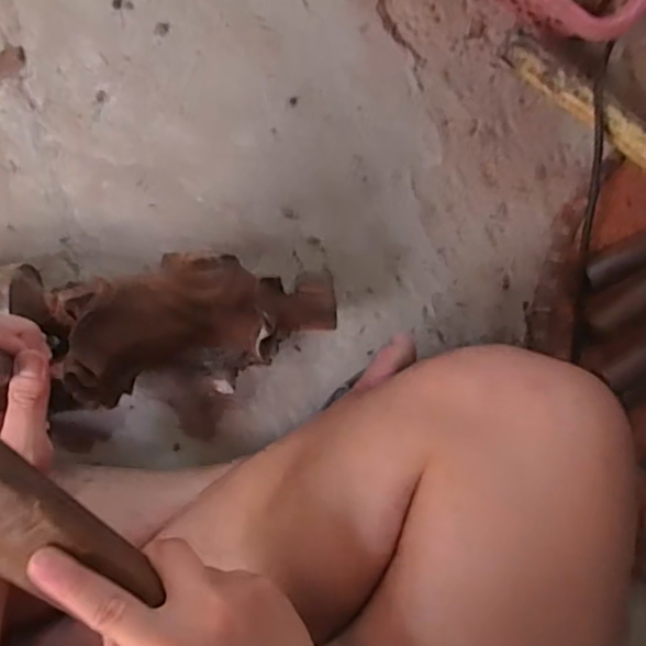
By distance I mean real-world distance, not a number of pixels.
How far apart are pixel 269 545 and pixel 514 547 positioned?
14.4 cm

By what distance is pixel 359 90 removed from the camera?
0.564m

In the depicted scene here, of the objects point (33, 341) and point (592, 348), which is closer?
point (33, 341)

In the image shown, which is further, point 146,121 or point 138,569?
point 146,121

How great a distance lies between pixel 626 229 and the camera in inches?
23.09

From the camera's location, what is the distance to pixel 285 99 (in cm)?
55.4

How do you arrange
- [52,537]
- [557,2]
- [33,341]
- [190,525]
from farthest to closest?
1. [557,2]
2. [190,525]
3. [33,341]
4. [52,537]

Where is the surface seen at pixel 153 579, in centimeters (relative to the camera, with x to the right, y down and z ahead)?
(-8.4, 12.7, 29.4)

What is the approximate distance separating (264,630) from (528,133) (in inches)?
18.77

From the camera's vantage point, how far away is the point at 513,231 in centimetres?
59.4

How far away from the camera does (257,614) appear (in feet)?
0.954

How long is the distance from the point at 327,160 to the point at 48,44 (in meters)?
0.250

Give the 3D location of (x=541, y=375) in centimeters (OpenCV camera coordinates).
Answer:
(12.4, 3.2, 37.9)

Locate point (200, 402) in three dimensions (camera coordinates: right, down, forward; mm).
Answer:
(-110, 72, 547)

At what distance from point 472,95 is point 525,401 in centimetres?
32.4

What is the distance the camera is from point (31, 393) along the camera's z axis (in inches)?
13.72

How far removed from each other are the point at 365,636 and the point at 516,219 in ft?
1.265

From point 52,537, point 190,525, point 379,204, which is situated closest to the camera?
point 52,537

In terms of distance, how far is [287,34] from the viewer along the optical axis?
55.3 cm

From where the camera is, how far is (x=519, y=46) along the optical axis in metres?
0.524

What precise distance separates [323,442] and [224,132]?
288 millimetres

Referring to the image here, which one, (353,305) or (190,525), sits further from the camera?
(353,305)

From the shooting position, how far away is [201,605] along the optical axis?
278 mm
